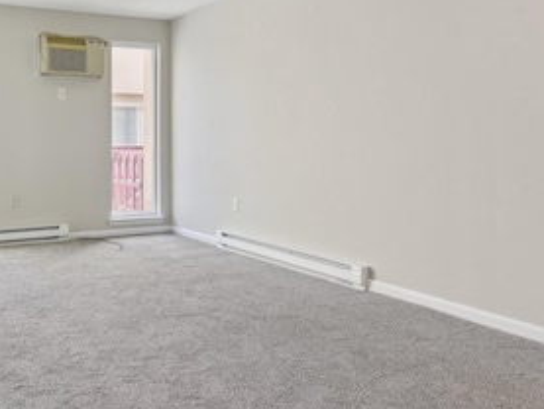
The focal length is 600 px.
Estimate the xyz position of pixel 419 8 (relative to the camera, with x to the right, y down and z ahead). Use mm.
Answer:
(870, -1203, 3813)

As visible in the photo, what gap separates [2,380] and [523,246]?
266 centimetres

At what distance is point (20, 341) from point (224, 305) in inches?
50.6

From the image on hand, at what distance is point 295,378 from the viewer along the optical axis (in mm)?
2721

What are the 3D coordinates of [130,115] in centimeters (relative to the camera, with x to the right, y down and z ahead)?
(-173, -109, 708)

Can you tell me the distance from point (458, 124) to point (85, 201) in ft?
12.5

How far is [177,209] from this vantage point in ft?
21.4

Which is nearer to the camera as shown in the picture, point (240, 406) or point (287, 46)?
point (240, 406)

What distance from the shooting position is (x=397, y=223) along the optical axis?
411 cm

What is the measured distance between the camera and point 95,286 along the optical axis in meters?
4.11

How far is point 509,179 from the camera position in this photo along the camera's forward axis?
3493 millimetres

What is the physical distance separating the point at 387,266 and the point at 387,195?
0.46 metres

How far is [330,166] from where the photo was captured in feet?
14.9

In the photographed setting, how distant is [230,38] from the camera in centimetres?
550

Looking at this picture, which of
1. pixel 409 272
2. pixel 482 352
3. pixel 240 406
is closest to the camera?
pixel 240 406

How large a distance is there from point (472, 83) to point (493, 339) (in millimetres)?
1362

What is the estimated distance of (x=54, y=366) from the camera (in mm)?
2649

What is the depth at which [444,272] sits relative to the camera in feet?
12.7

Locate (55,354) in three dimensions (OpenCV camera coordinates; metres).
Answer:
(-1.03, 0.71, 2.79)

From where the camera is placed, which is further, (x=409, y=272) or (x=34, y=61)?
(x=34, y=61)

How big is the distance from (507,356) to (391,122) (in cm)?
155

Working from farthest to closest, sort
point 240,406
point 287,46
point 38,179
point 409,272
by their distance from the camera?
point 38,179 → point 287,46 → point 409,272 → point 240,406

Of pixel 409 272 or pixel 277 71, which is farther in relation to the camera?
pixel 277 71
